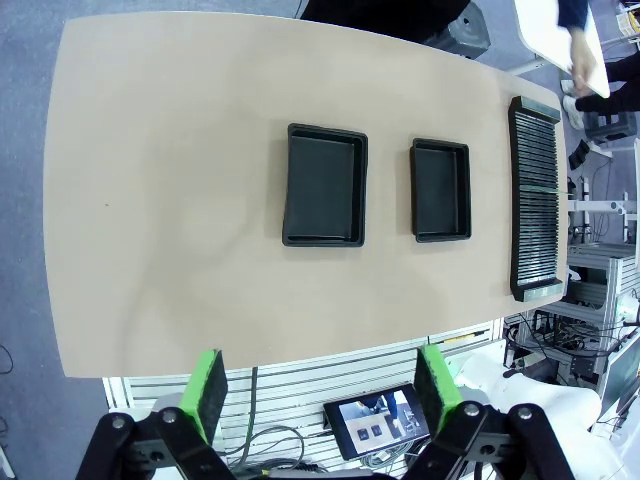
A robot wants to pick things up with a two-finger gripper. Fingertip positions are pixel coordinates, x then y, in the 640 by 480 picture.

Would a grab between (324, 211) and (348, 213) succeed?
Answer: No

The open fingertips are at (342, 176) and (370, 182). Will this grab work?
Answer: Yes

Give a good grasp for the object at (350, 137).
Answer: [[345, 199], [368, 204]]

